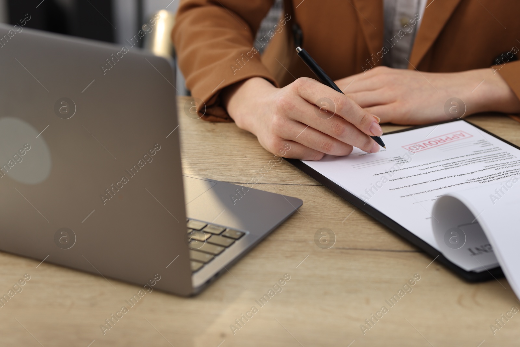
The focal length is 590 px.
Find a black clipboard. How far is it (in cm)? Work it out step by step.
Pixel: (400, 227)
Edges: (285, 158), (501, 275)
Size in pixels = sqrt((501 - 285)^2 + (275 - 158)^2) = 246 px
Physical size ≈ 26.0 cm
Distance from the camera = focal length * physical size / size in pixels = 590 * 26.0 / 246 = 62.4 cm
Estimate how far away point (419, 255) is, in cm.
60.1
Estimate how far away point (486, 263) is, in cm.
57.6
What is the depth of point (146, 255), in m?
0.534
